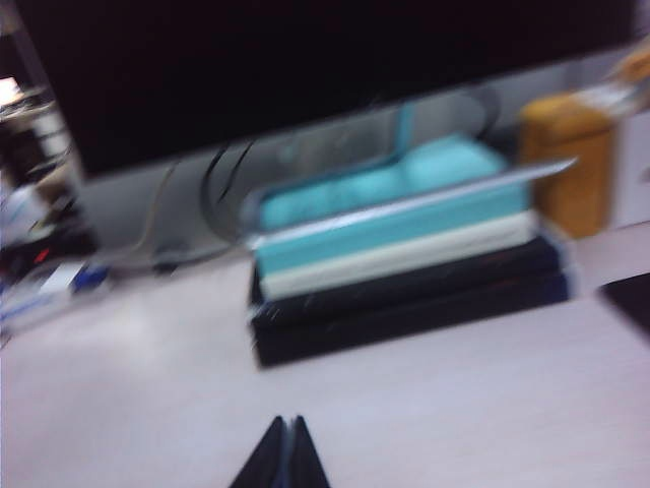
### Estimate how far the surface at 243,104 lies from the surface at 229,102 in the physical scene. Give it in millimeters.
The distance is about 12 millimetres.

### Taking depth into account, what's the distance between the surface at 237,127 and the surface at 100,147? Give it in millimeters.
approx 122 millimetres

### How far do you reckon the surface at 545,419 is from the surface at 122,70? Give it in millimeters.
Estimated: 423 millimetres.

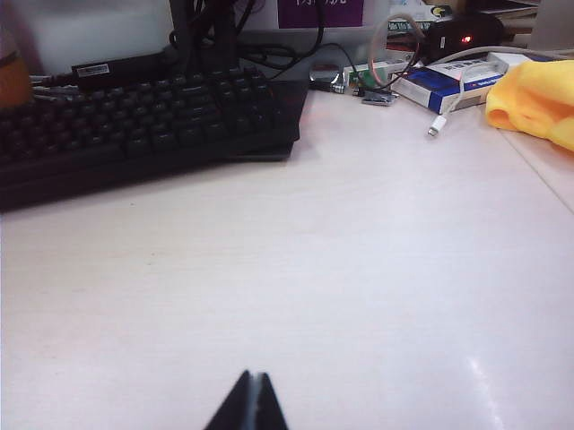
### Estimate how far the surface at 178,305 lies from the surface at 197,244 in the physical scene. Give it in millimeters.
The distance is about 61 millimetres.

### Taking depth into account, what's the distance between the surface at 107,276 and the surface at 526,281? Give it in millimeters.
approx 288 millimetres

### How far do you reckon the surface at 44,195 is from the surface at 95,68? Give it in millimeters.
Estimated: 238 millimetres.

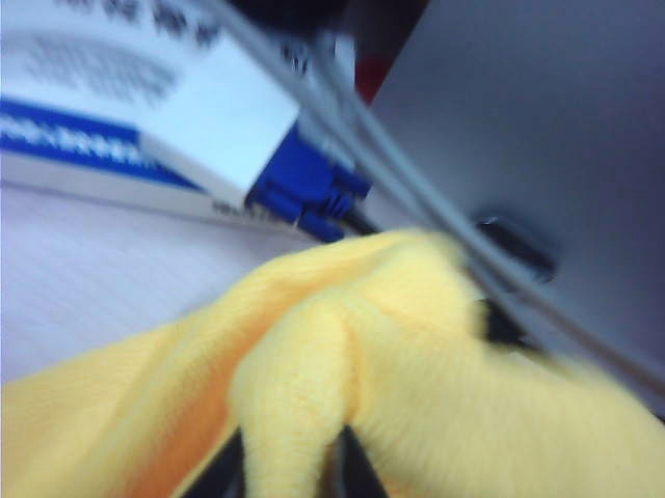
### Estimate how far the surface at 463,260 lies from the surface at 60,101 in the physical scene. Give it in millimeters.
The distance is about 161 millimetres.

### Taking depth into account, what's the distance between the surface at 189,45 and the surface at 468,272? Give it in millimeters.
approx 144 millimetres

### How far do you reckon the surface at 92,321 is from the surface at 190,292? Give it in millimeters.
Estimated: 33 millimetres.

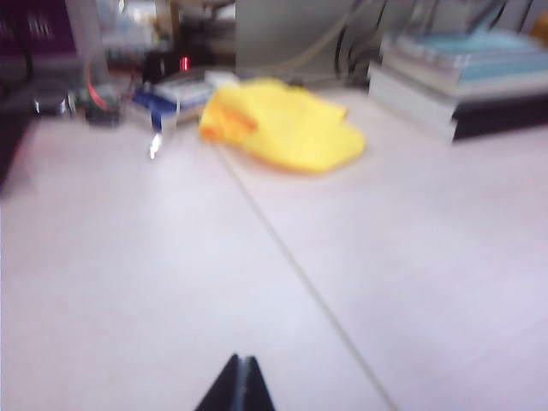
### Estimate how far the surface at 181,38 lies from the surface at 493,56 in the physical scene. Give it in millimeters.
The distance is about 487 millimetres.

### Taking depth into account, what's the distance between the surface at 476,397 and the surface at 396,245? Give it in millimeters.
approx 146 millimetres

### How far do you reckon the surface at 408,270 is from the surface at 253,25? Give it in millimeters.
Estimated: 468 millimetres.

